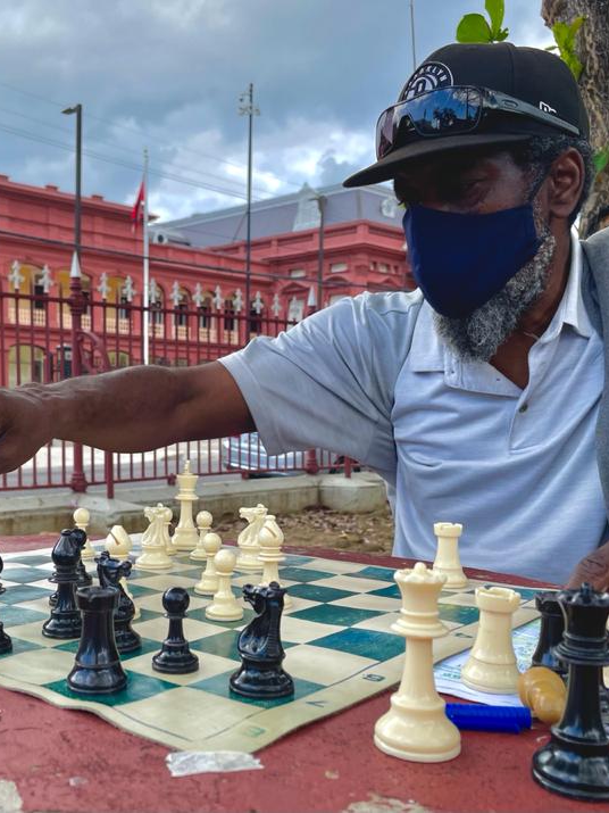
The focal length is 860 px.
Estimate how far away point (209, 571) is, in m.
0.677
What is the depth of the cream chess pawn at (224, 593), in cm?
58.6
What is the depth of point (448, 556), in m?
0.691
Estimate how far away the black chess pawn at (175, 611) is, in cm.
46.3
